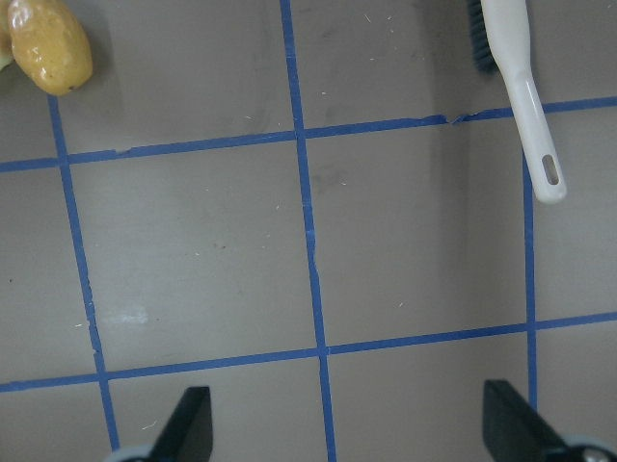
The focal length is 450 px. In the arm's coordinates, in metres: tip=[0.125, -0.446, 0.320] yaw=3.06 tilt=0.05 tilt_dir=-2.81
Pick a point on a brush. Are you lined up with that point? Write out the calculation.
Brush: at (497, 21)
Where the gripper would land: (311, 260)
Gap right in the image ≈ 0.171 m
Gap up in the image ≈ 0.224 m
Image right, in the arm's axes = (cos(yaw), sin(yaw)) = (cos(3.06), sin(3.06)) = (-0.997, 0.082)
Image up, in the arm's axes = (-sin(yaw), cos(yaw)) = (-0.082, -0.997)
Move = gap right × image right + gap up × image up = 0.171 × (-0.997, 0.082) + 0.224 × (-0.082, -0.997) = (-0.189, -0.209) m
Target = tip + move = (0.125, -0.446) + (-0.189, -0.209) = (-0.064, -0.655) m
Distance to move = √((-0.189)² + (-0.209)²) = 0.282 m
Lined up (within 0.02 m)? 0.282 ≥ 0.02, so no
